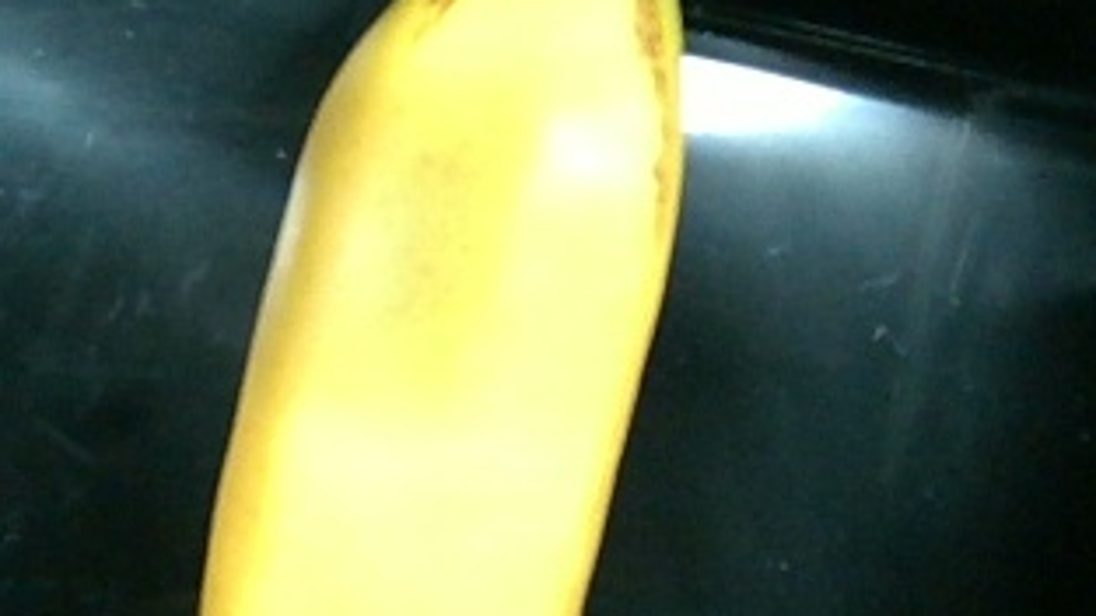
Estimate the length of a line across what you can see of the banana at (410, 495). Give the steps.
Actual size ≈ 3.6 cm
Opposite edges: (224, 459), (598, 533)
Apparent size = sqrt((598 - 224)^2 + (533 - 459)^2) = 381 px
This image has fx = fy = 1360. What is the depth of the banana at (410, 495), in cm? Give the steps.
Distance = focal length * actual size / apparent size = 1360 * 3.6 / 381 = 12.9 cm
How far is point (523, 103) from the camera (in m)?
0.12
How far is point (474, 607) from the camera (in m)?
0.12
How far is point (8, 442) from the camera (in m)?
0.18
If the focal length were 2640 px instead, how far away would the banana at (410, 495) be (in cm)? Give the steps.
Distance = focal length * actual size / apparent size = 2640 * 3.6 / 381 = 24.9 cm
